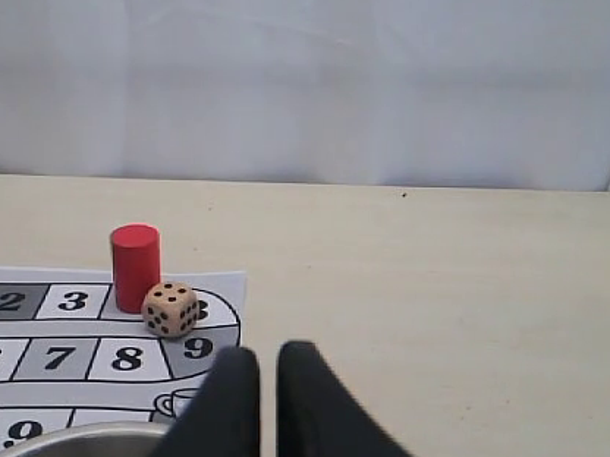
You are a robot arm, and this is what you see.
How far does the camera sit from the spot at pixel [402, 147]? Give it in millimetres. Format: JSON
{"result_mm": 710}
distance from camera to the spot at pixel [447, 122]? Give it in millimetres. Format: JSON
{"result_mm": 698}
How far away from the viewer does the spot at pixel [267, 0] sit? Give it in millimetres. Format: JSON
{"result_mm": 637}
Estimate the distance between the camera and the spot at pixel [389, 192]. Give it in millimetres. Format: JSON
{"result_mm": 713}
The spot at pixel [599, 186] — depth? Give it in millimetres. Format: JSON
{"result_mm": 731}
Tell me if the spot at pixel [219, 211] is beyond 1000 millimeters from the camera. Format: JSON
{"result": false}
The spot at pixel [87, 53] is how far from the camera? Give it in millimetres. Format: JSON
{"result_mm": 655}
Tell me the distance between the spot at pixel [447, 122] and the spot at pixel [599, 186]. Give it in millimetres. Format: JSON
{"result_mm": 163}
